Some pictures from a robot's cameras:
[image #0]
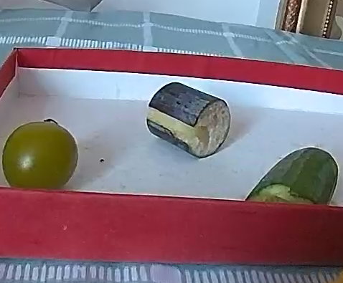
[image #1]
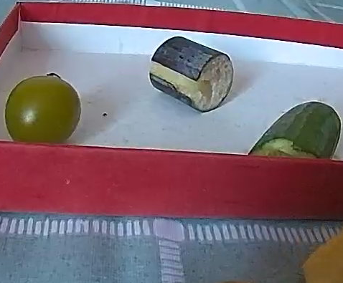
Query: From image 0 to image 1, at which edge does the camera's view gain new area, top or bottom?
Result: bottom
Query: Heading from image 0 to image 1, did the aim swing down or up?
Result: down
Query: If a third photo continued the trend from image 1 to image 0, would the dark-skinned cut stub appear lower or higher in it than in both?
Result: lower
